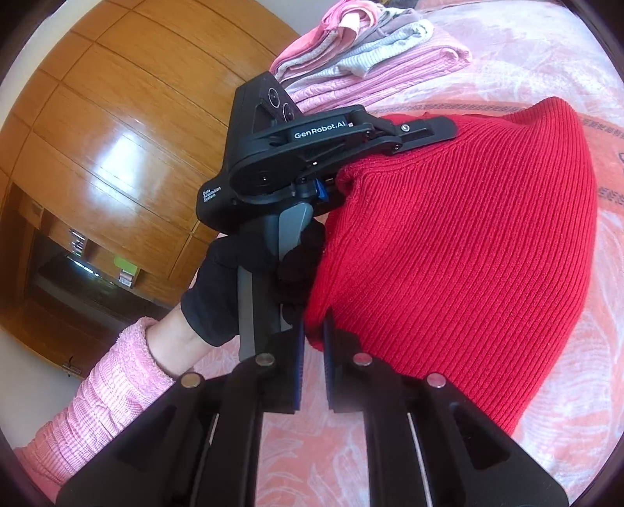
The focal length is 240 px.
Operator: What distance is pixel column 306, row 349 from the camera at?
Robot: About 25.1cm.
Operator: I'd like to know how much farther pixel column 380, row 221 is than pixel column 447, row 300 from where the camera is.
Robot: About 2.4cm.
Operator: Checking: how far is pixel column 139, row 214 from pixel column 147, row 110?
Robot: About 72.0cm.
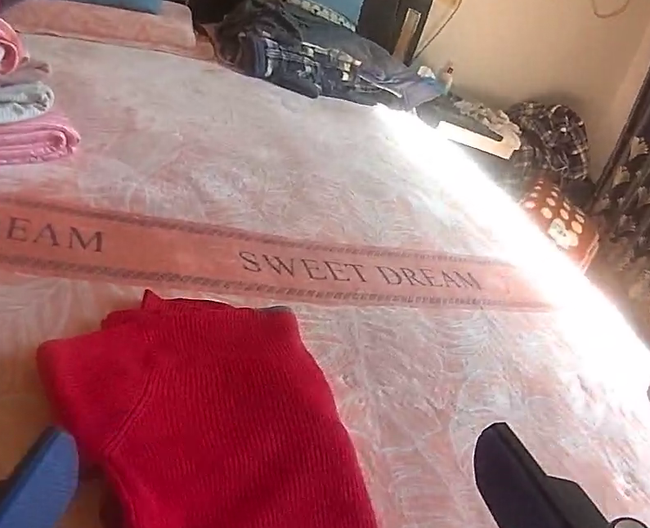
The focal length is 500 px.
Operator: What distance is pixel column 123, row 329 from the camera at?
Robot: About 43.4cm.
Operator: I'd like to know how much farther pixel column 154, row 193 is than pixel column 339, row 517 from where the camera is.
Robot: About 32.9cm.
Operator: Checking: how far is pixel column 123, row 329 from pixel column 640, row 198?
Robot: About 282.9cm.
